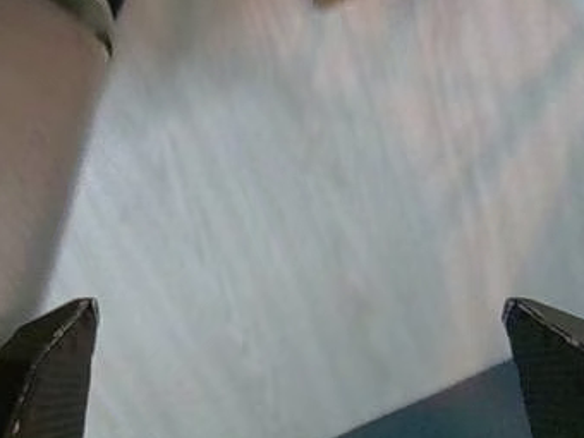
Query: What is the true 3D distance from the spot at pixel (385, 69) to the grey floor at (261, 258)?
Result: 20.7 cm
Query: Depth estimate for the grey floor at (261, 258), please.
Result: 66.2 cm
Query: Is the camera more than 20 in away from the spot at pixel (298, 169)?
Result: yes
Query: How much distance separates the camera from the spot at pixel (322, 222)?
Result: 66.9 cm
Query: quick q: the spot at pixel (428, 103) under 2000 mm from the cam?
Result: yes
